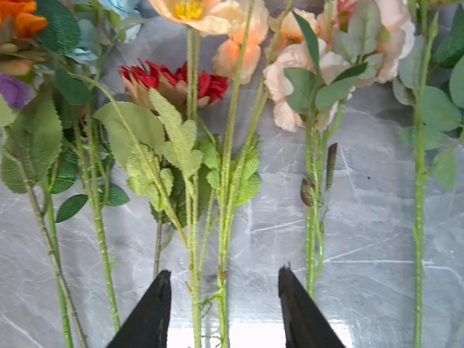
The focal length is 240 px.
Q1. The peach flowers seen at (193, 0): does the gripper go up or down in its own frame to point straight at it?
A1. up

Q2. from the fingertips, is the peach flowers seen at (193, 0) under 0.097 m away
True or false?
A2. false

